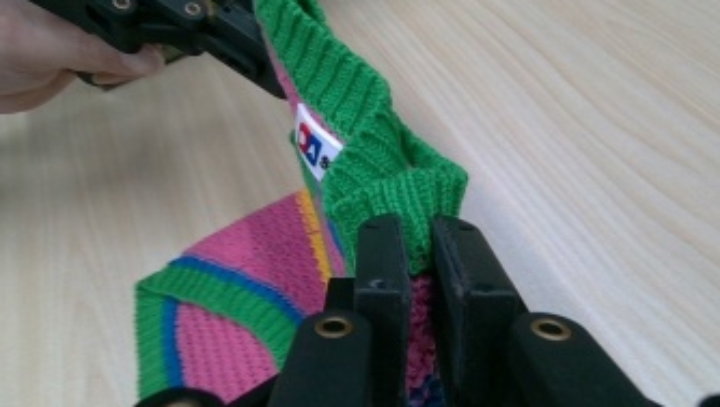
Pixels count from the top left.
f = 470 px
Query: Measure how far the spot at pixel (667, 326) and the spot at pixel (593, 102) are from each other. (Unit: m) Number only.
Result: 0.130
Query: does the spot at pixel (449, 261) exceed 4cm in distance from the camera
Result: yes
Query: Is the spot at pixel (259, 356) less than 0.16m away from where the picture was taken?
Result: no
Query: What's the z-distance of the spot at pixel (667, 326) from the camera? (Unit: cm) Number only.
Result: 19.2
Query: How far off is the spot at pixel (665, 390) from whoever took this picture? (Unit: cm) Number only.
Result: 18.0
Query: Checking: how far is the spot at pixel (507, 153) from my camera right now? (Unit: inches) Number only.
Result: 10.0
